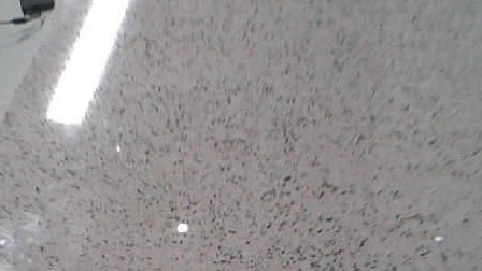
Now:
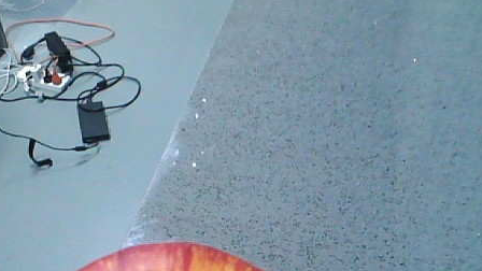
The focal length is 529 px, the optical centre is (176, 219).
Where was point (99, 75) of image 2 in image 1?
out of view
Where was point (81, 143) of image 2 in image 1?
[20, 14]
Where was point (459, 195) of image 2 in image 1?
out of view
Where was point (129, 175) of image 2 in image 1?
hidden
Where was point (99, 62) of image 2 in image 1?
out of view
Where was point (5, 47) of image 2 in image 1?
out of view
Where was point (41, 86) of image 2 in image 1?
out of view
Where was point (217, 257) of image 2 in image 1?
moved
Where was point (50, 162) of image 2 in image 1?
out of view
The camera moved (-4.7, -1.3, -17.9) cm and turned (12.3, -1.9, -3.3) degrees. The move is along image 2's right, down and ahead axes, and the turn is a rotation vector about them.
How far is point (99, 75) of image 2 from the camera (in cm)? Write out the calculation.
Match in image 1: out of view, so can't triangulate
Depth: about 221.5 cm
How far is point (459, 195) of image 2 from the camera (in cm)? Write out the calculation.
Match in image 1: out of view, so can't triangulate
Depth: about 55.3 cm
